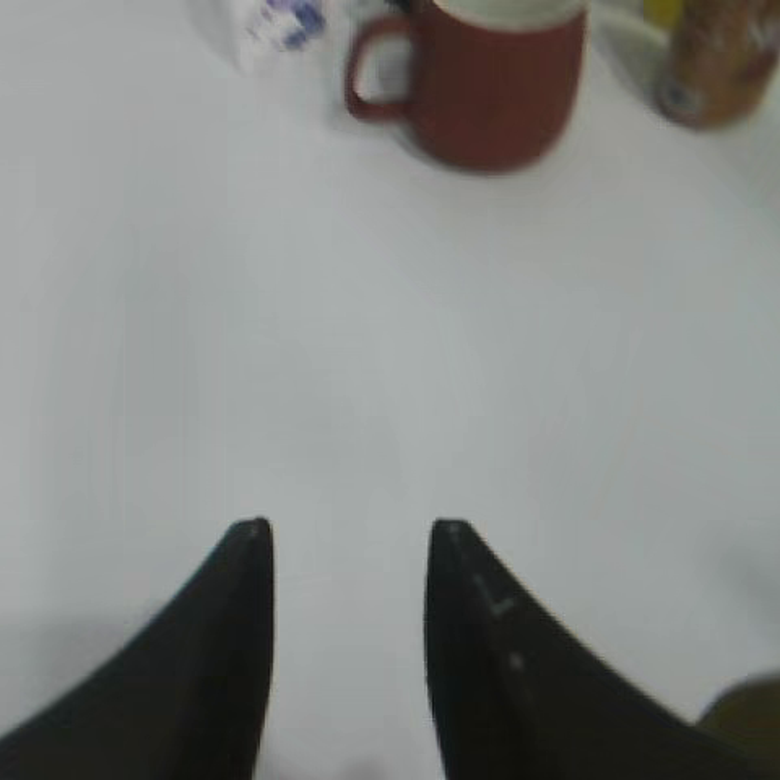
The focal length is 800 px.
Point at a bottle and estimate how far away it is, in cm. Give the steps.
Pixel: (727, 41)
Endpoints: (673, 36), (772, 72)
Size in pixels = sqrt((772 - 673)**2 + (72 - 36)**2) = 105 px
Real size ~ 5.3 cm
Depth = focal length * real size / size in pixels = 800 * 5.3 / 105 = 40.4 cm
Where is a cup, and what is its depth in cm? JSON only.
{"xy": [496, 65], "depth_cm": 35.9}
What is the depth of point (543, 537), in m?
0.302
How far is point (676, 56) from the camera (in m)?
0.426
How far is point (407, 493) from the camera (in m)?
0.313
